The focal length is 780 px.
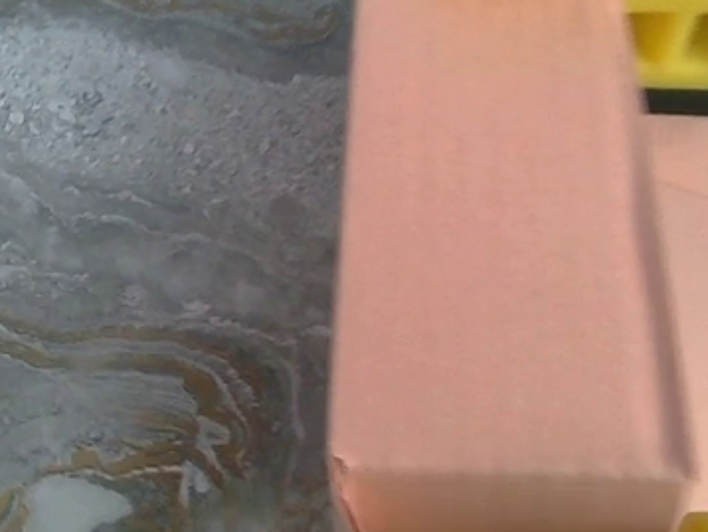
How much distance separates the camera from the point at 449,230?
9.3 centimetres

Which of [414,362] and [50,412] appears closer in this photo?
[414,362]

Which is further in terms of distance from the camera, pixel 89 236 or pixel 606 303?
pixel 89 236

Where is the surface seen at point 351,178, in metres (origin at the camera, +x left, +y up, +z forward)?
(0.001, 0.011, 0.098)

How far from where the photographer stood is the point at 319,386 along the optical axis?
7.69 inches

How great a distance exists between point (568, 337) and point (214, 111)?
0.526ft

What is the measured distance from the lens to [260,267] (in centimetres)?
20.4

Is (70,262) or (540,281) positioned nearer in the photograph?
(540,281)

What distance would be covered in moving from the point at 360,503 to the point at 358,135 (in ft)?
0.152

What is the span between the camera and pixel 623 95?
0.102 metres

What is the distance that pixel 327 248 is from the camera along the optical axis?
0.708 ft

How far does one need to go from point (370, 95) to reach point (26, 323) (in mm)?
108

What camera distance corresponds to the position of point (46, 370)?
16.9 centimetres

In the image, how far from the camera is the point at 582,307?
0.086 meters

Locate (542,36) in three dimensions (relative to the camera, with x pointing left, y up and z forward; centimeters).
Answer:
(-2.6, 3.1, 10.9)

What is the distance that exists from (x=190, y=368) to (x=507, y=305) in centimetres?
11.3

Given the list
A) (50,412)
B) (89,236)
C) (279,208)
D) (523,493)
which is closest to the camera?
(523,493)

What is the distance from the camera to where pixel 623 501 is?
0.261ft

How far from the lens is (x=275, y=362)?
193 millimetres

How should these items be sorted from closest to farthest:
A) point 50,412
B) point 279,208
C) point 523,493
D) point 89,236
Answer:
point 523,493, point 50,412, point 89,236, point 279,208

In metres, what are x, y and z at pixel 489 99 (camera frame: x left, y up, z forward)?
(-0.017, 0.022, 0.103)

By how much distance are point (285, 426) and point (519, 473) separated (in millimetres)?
115

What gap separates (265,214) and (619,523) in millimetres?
146
